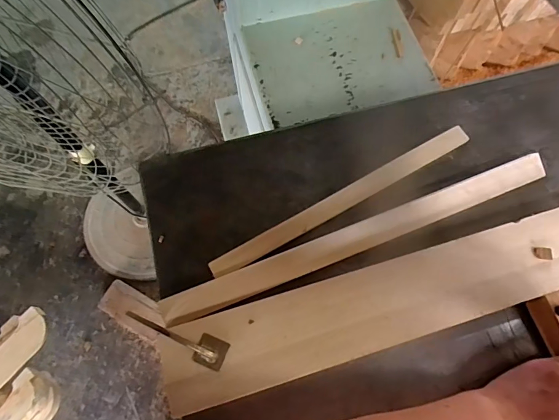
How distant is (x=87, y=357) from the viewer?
1.29m

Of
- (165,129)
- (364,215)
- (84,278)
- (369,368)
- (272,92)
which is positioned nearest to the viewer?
(369,368)

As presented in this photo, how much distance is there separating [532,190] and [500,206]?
0.05 meters

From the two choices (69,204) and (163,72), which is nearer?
(69,204)

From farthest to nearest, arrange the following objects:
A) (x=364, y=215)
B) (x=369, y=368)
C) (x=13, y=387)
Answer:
(x=13, y=387), (x=364, y=215), (x=369, y=368)

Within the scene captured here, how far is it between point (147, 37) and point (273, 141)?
4.976 ft

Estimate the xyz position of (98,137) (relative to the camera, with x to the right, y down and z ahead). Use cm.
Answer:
(-68.6, -27.4, 145.4)

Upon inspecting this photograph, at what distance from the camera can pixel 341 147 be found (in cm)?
48.9

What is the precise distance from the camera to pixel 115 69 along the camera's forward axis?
1617 millimetres

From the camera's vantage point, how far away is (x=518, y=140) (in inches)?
19.32

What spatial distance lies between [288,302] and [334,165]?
0.612ft

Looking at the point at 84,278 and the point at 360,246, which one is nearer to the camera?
the point at 360,246

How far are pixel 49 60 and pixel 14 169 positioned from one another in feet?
3.52

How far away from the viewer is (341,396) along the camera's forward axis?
38.3 centimetres

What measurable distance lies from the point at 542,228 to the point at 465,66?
3.665 ft

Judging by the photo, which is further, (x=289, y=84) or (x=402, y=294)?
(x=289, y=84)

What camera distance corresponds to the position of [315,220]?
437 mm

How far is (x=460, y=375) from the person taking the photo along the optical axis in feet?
1.30

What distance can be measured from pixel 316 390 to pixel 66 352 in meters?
1.20

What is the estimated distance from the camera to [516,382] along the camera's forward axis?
356mm

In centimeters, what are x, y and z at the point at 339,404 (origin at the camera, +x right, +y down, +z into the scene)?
(6.0, 19.4, 38.2)

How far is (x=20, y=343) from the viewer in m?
1.03

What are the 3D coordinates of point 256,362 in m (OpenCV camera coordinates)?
(-0.022, 0.147, 0.370)
